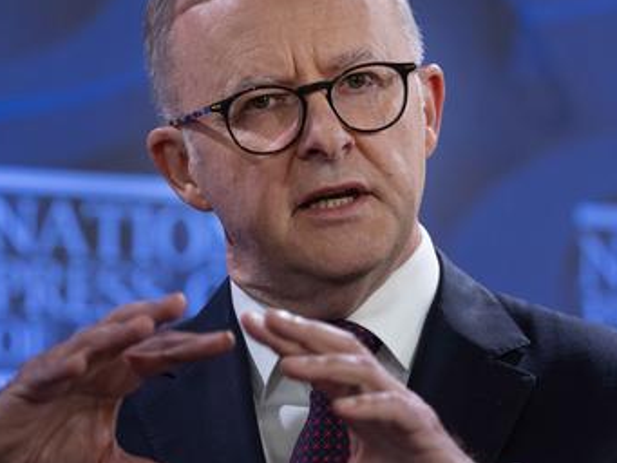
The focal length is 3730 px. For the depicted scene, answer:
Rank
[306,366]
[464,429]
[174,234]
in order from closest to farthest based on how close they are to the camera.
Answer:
1. [306,366]
2. [464,429]
3. [174,234]

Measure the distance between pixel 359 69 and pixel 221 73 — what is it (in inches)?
8.6

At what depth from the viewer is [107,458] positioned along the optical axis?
4.06 metres

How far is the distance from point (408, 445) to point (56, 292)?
366cm

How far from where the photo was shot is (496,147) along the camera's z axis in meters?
7.89

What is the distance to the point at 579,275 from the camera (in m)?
7.76

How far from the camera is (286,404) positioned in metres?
4.81

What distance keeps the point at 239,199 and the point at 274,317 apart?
3.77 feet

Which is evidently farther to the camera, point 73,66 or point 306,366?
point 73,66

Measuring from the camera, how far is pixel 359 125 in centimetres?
469

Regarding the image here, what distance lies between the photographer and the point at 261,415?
483 centimetres

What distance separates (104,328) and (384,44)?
114cm

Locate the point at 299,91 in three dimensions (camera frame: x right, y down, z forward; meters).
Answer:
(-0.01, -0.18, 4.70)

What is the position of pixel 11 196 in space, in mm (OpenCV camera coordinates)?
(-580, -69, 7293)

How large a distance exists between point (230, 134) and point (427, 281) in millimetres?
333

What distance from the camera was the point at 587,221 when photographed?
7.85 m

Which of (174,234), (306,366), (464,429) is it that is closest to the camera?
(306,366)

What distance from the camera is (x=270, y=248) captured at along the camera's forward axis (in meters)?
4.76

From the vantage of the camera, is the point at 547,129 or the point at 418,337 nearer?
the point at 418,337

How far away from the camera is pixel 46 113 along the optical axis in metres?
7.48

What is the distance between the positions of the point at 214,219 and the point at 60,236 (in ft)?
1.14

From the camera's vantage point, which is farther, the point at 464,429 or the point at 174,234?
the point at 174,234

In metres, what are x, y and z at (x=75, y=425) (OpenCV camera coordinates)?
(-0.26, 0.21, 4.10)
